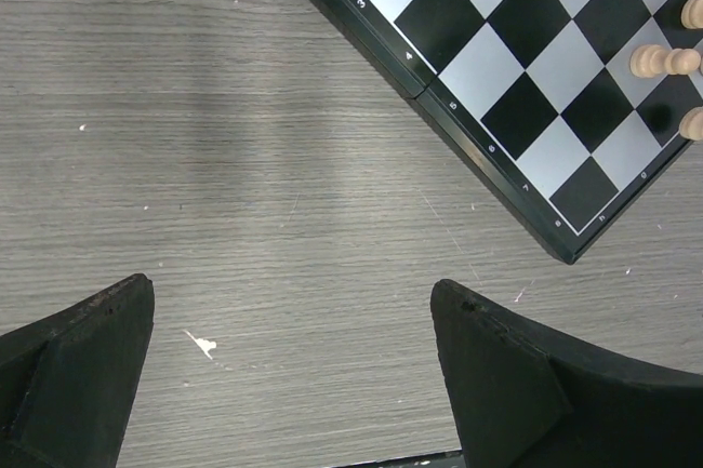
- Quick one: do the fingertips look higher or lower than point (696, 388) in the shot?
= higher
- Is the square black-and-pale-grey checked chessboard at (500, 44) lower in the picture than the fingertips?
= no
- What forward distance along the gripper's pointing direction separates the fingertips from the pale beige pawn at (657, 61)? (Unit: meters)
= 0.123
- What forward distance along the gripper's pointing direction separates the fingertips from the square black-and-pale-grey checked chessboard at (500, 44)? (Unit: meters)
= 0.123
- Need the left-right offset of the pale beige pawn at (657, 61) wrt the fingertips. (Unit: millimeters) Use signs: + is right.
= 175
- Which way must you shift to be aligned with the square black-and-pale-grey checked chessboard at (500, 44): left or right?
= right
